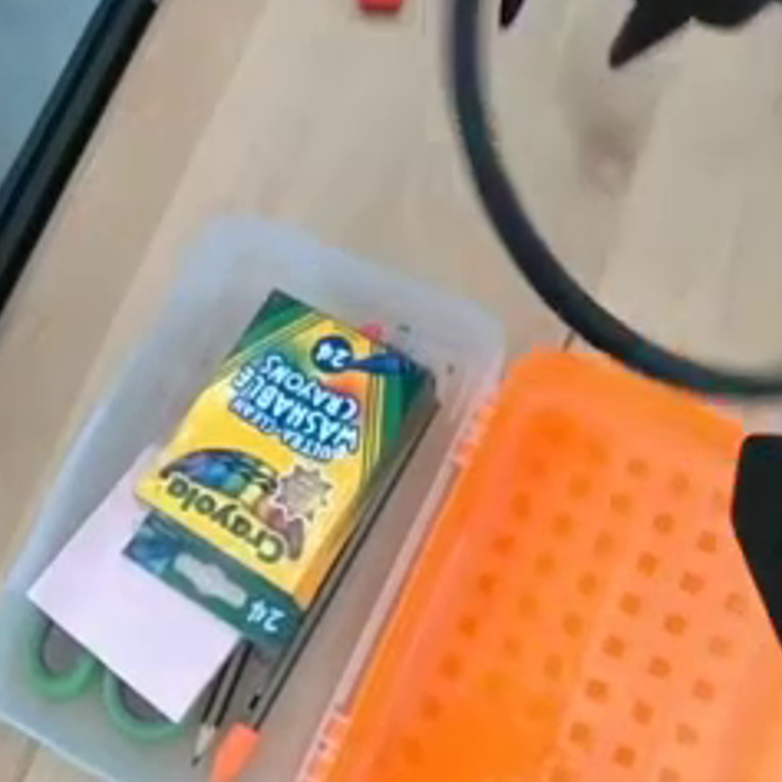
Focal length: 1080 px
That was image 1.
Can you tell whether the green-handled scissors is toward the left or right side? Left
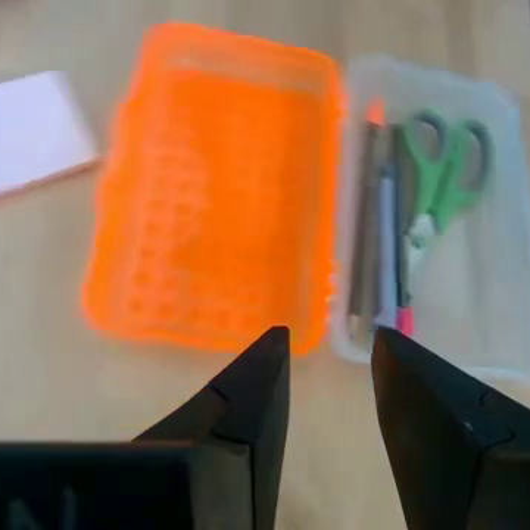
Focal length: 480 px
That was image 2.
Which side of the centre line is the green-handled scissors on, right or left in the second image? Right
